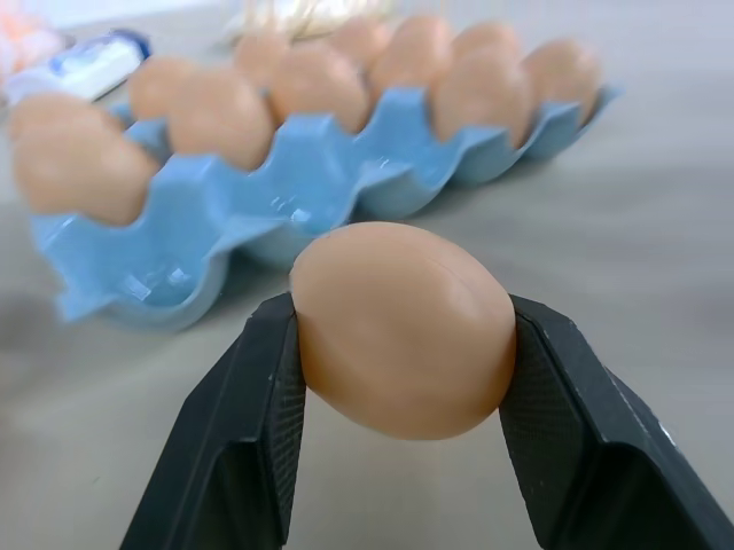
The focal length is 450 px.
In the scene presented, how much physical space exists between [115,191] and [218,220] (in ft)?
0.118

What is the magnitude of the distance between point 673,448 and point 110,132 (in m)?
0.189

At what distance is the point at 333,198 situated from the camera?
0.547 feet

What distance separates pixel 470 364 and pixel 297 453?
3.3 cm

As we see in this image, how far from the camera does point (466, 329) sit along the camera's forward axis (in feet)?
0.254

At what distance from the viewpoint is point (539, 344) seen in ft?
0.239

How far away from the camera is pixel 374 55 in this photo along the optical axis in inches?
9.36

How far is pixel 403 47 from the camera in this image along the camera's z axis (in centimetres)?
22.9

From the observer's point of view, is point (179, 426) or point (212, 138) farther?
point (212, 138)

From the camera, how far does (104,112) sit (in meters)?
0.183

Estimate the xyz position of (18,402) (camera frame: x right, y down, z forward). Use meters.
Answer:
(-0.102, 0.037, 0.131)

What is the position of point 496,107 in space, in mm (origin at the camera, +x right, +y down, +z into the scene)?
(56, -74, 197)

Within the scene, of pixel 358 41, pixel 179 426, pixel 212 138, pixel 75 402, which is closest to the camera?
pixel 179 426

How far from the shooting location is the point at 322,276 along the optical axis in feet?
0.277

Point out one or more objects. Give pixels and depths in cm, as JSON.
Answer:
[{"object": "egg", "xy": [401, 328], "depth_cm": 7.8}]

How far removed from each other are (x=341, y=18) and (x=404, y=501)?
1.443 ft

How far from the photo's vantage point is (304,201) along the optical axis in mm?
168

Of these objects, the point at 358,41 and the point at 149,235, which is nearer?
the point at 149,235
